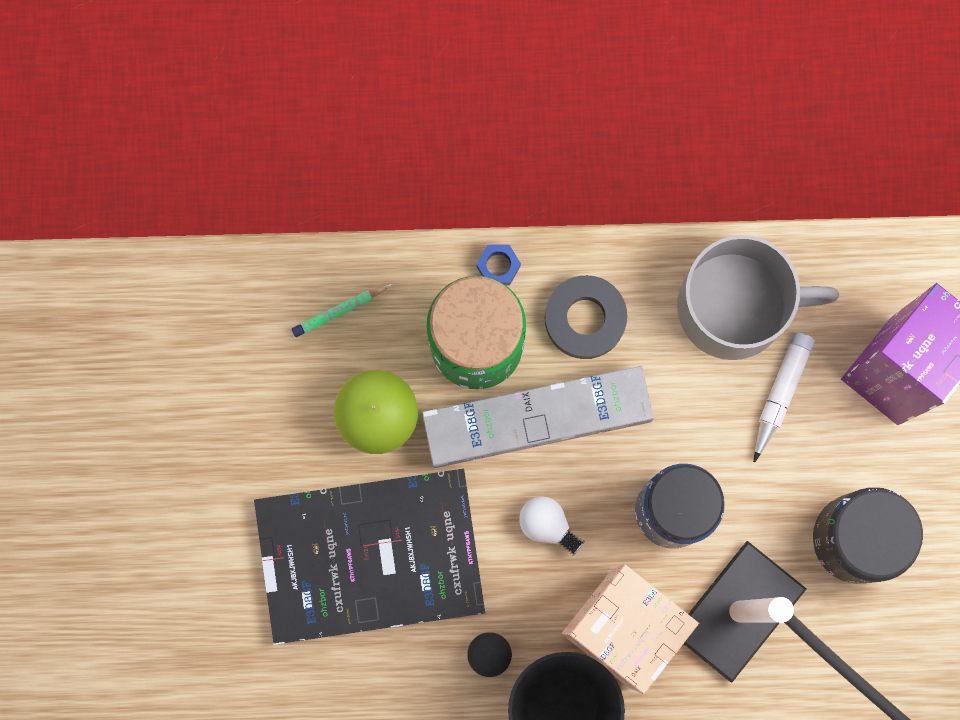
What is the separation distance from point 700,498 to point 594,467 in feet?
0.510

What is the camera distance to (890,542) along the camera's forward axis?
1.773m

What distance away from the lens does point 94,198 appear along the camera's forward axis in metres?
2.671

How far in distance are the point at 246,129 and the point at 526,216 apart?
1.135ft

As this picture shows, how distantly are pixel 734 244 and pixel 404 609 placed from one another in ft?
1.322

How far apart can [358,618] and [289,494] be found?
0.384ft

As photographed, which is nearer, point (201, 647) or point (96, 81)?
point (201, 647)

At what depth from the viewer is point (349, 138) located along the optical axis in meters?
2.678

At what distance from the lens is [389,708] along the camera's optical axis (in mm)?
1868

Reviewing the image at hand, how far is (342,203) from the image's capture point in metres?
2.669

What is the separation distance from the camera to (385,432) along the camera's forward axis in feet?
6.021

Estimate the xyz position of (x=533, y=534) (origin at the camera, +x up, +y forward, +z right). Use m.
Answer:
(-0.142, 1.854, 0.044)

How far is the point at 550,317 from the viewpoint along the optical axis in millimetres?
1885

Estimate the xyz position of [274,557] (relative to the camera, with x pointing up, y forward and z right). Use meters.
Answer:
(-0.163, 1.870, -0.169)

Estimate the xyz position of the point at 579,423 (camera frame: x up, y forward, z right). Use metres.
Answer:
(-0.052, 1.858, 0.081)

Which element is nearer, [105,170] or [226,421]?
[226,421]

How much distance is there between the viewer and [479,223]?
2.666 metres

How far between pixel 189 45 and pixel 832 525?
3.949ft

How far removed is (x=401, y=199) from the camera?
2670mm

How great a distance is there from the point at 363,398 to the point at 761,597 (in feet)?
1.197
